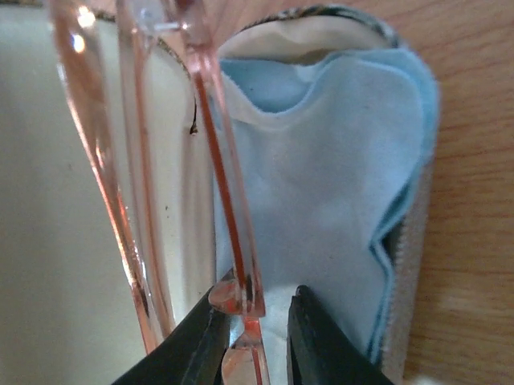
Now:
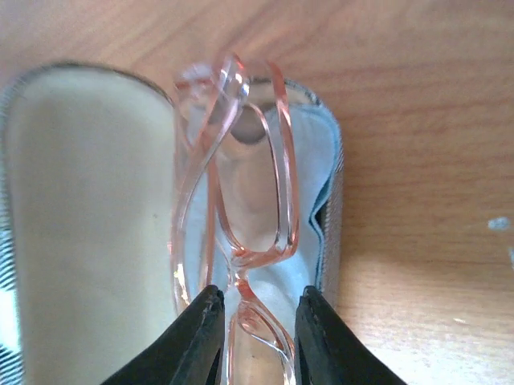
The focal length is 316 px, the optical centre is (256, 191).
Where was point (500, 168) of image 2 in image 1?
out of view
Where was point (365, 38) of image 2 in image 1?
out of view
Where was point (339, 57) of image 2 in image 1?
out of view
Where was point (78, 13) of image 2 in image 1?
out of view
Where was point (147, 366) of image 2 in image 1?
on the gripper
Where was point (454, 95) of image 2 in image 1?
out of view
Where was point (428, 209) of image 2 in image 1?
out of view
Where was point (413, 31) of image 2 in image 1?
out of view
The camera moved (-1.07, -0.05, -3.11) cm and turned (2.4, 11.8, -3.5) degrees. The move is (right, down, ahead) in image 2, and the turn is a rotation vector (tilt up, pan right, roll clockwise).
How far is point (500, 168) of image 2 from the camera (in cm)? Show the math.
Same point in image 1: out of view, so can't triangulate
Estimated depth ≈ 8.5 cm
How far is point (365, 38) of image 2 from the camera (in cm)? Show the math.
Same point in image 1: out of view, so can't triangulate
Estimated depth ≈ 9.8 cm
